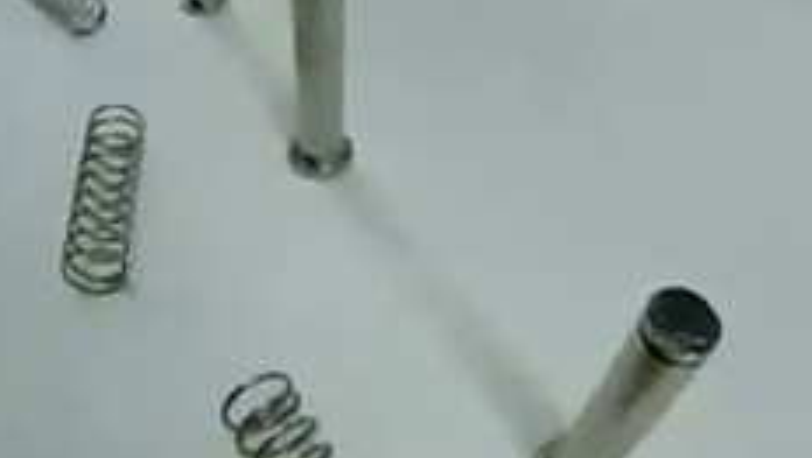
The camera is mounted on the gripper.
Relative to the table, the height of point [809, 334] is 0.000 m.
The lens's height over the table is 0.136 m.
